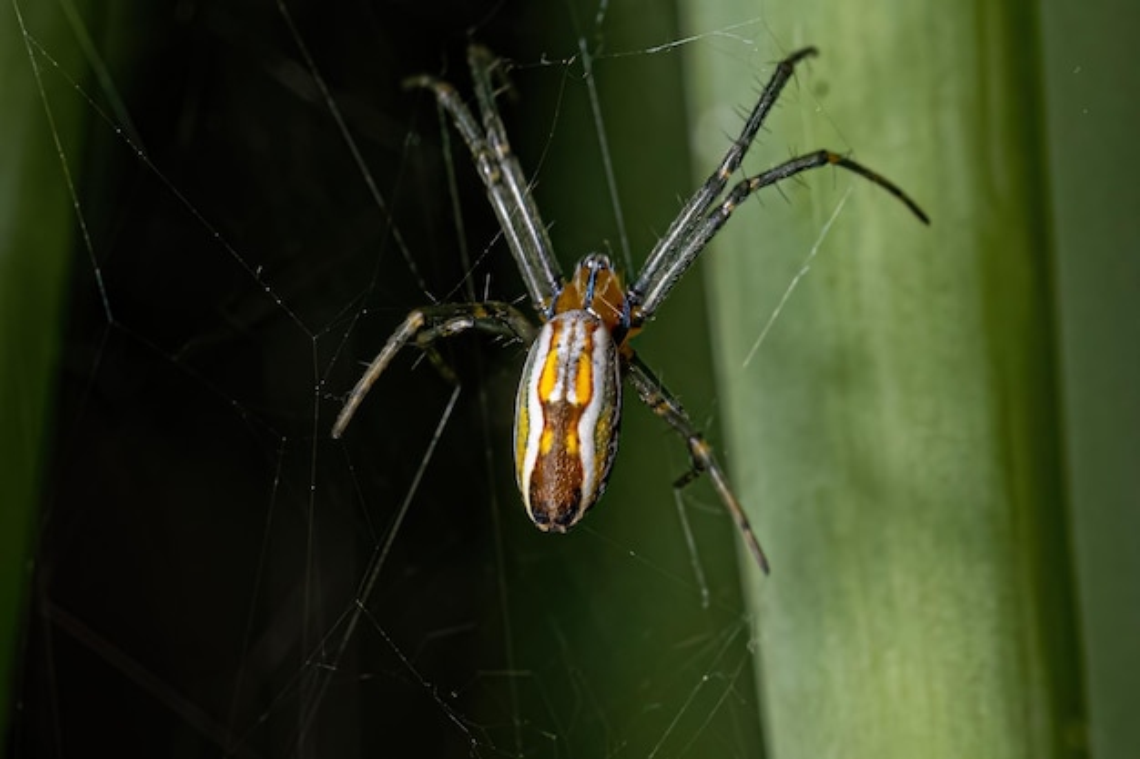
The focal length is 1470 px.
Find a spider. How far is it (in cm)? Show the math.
Pixel: (589, 313)
Edges: (534, 521), (780, 62)
Size in the image = sqrt((780 - 534)^2 + (521 - 62)^2) = 521 px
Physical size ≈ 1.7 cm
Depth = focal length * physical size / size in the image = 1470 * 1.7 / 521 = 4.8 cm
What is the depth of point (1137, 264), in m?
0.038
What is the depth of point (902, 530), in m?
0.040
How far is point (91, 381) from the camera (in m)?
0.062
